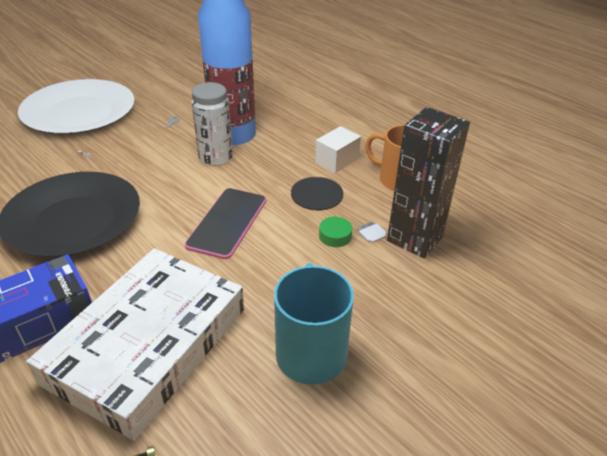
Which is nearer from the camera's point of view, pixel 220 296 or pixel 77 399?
pixel 77 399

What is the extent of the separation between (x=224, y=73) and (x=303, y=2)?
2.671 feet

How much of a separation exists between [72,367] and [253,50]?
3.219ft

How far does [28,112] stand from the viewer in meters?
1.120

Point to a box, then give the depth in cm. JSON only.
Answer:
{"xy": [28, 307], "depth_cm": 68.2}

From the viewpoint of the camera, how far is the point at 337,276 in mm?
664

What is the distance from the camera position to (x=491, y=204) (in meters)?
0.948

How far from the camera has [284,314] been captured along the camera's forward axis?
61.4 centimetres

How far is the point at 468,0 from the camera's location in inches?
67.89

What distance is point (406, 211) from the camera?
0.815 meters

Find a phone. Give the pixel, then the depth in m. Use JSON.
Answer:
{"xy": [226, 223], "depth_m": 0.886}

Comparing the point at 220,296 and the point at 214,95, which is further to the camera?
the point at 214,95

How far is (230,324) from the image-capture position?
740mm

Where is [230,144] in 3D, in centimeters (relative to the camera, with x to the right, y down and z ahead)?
(-13.0, -14.9, 101.0)

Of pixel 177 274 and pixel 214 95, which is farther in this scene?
pixel 214 95

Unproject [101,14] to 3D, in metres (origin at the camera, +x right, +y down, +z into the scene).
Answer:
(-0.549, -0.580, 1.553)

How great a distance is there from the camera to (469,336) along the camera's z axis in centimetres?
73.4

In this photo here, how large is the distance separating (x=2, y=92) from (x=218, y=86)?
551 millimetres

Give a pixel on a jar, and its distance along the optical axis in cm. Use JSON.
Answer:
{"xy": [212, 123], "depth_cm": 95.6}

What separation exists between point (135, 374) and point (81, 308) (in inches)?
5.64
